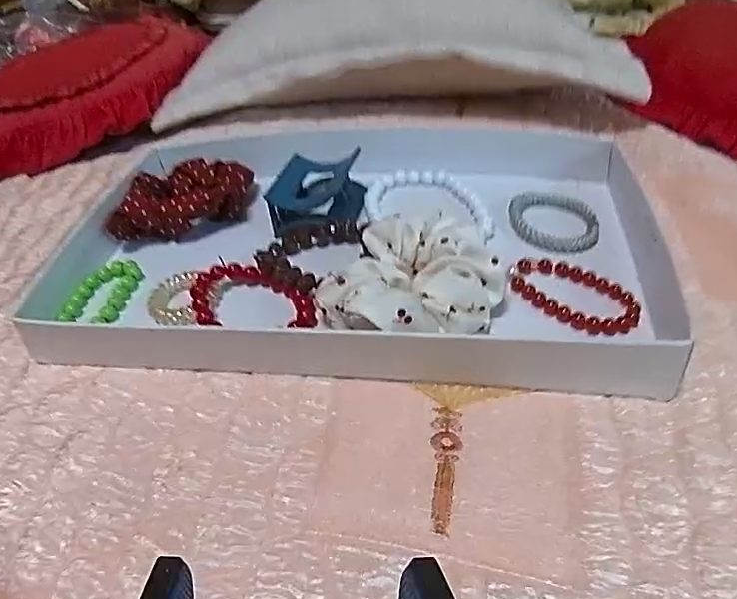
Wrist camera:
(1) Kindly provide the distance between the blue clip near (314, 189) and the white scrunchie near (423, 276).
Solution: 12.2 cm
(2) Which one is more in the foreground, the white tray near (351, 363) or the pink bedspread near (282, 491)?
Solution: the pink bedspread
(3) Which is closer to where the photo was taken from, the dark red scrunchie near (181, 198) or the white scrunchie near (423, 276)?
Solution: the white scrunchie
